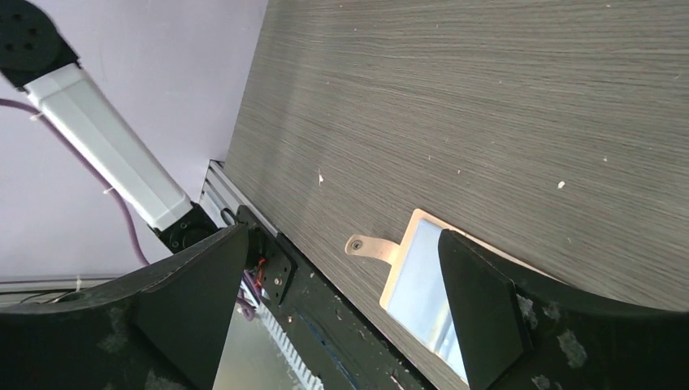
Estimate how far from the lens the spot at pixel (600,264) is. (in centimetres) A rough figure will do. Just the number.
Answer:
22
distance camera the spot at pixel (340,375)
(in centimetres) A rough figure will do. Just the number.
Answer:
38
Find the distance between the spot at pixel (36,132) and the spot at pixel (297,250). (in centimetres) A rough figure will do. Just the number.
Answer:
48
